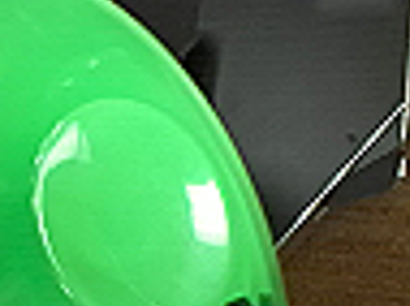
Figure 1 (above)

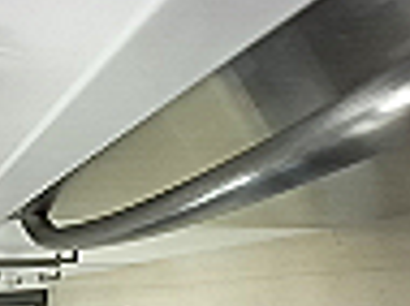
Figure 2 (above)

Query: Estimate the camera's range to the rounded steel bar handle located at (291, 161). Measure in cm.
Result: approx. 17.6 centimetres
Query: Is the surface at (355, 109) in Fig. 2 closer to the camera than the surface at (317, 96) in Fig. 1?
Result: yes
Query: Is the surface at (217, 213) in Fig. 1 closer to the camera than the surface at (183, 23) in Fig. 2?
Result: no
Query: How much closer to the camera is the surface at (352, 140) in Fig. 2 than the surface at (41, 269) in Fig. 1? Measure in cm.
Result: 3.0 centimetres
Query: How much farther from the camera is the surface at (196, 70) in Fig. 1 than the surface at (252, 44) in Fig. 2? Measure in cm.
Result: 28.3 centimetres
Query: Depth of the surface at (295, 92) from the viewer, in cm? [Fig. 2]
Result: approx. 18.4 centimetres
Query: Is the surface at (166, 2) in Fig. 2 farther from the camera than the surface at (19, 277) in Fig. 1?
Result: no
